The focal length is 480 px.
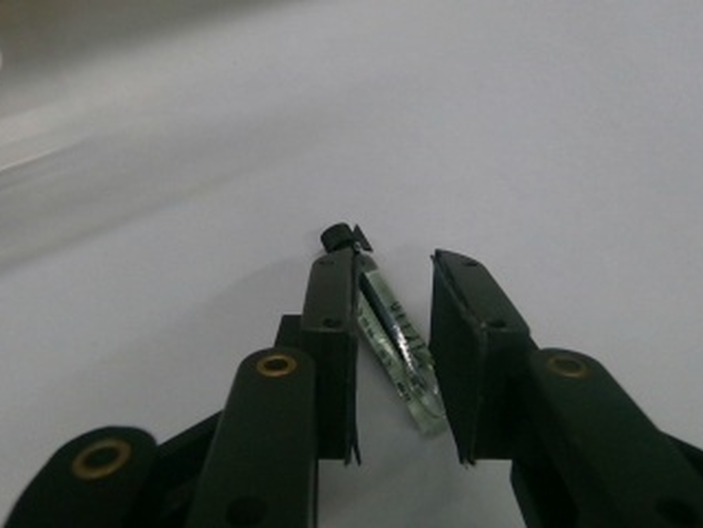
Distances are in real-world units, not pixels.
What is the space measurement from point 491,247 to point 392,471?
0.062m

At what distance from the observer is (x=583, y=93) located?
159 millimetres

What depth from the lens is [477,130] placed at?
147mm

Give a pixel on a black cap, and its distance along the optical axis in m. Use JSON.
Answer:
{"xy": [339, 238], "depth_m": 0.121}

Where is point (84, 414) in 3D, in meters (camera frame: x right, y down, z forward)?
(-0.056, 0.032, 0.099)

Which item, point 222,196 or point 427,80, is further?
point 427,80

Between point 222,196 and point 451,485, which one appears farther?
point 222,196

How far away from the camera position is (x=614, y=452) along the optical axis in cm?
5.2

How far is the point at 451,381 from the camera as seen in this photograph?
84mm

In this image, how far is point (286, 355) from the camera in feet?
0.226

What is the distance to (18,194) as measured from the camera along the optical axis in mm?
121

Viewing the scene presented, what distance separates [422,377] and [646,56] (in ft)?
0.504

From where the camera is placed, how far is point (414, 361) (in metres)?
0.095

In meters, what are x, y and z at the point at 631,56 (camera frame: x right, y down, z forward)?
(0.100, -0.074, 0.171)

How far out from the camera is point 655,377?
0.378 feet

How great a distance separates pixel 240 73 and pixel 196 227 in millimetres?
57

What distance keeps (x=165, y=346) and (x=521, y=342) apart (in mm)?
76
